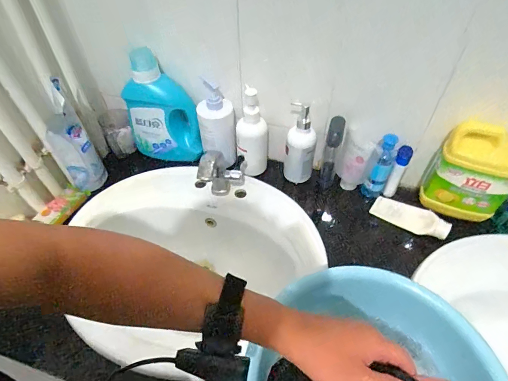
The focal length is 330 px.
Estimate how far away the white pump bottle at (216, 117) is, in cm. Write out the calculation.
Opposite edges: (216, 85), (227, 167)
Real span ≈ 19.3 cm
Span in pixels = √((227 − 216)² + (167 − 85)²) = 83 px
Depth = focal length × real span / span in pixels = 330 × 19.3 / 83 = 76.7 cm
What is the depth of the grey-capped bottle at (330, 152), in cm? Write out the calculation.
Opposite edges: (339, 115), (324, 190)
Real span ≈ 16.8 cm
Span in pixels = √((339 − 324)² + (190 − 115)²) = 76 px
Depth = focal length × real span / span in pixels = 330 × 16.8 / 76 = 72.9 cm
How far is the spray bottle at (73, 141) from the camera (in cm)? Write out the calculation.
Opposite edges: (49, 81), (104, 183)
Real span ≈ 25.4 cm
Span in pixels = √((104 − 49)² + (183 − 81)²) = 116 px
Depth = focal length × real span / span in pixels = 330 × 25.4 / 116 = 72.3 cm
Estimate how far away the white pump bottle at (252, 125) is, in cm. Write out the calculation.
Opposite edges: (252, 87), (252, 176)
Real span ≈ 20.1 cm
Span in pixels = 176 − 87 = 89 px
Depth = focal length × real span / span in pixels = 330 × 20.1 / 89 = 74.5 cm
